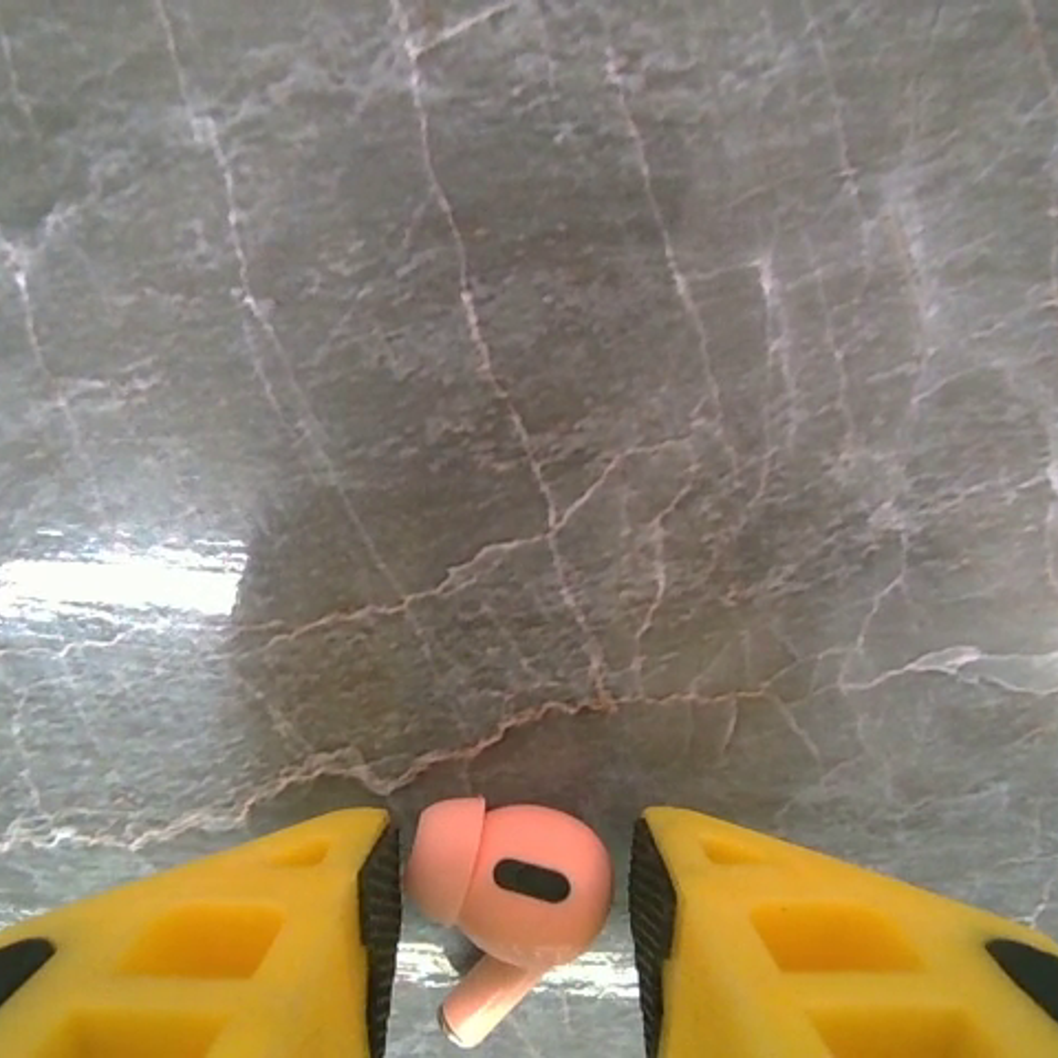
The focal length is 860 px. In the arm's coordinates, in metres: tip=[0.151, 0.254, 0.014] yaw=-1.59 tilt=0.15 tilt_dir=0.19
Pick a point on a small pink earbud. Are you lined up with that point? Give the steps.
Small pink earbud: pixel (516, 876)
Spot straight below the gripper: (517, 845)
Gap right in the image: about 0.001 m
Gap up in the image: about 0.002 m
Image right, in the arm's axes = (cos(yaw), sin(yaw)) = (cos(-1.59), sin(-1.59)) = (-0.019, -1.000)
Image up, in the arm's axes = (-sin(yaw), cos(yaw)) = (1.000, -0.019)
Move = gap right * image right + gap up * image up = 0.001 * (-0.019, -1.000) + 0.002 * (1.000, -0.019) = (0.002, -0.001) m
Goal = tip + move = (0.151, 0.254) + (0.002, -0.001) = (0.153, 0.253) m
Length of the move = sqrt(0.002^2 + (-0.001)^2) = 0.002 m
Lined up (within 0.02 m)? 0.002 < 0.02, so yes
